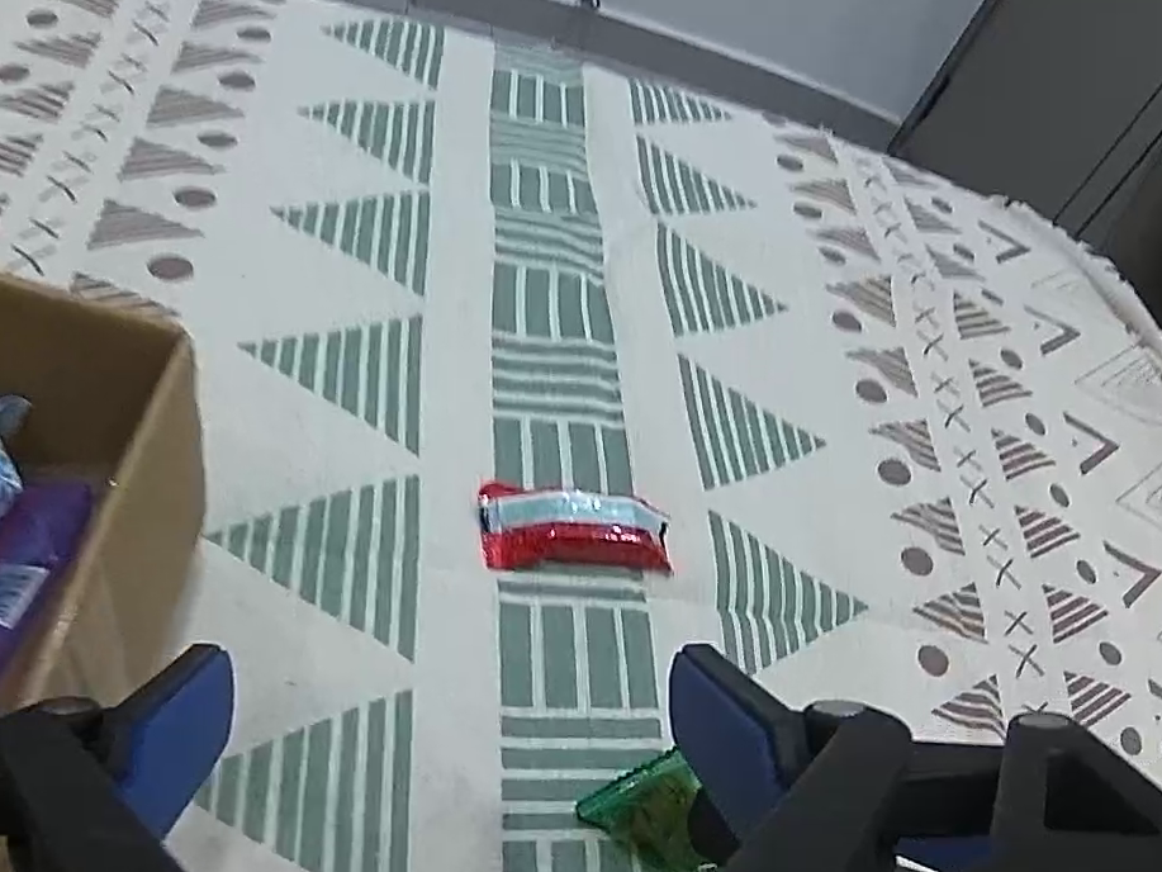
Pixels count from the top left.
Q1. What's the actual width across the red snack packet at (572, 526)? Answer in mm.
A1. 27 millimeters

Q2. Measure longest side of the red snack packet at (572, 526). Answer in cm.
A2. 7 centimeters

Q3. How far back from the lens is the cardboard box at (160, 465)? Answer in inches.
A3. 8 inches

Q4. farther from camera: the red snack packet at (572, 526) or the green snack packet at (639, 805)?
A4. the red snack packet

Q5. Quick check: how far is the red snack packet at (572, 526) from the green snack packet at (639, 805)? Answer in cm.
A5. 10 centimeters

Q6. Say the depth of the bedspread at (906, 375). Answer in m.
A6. 0.45 meters

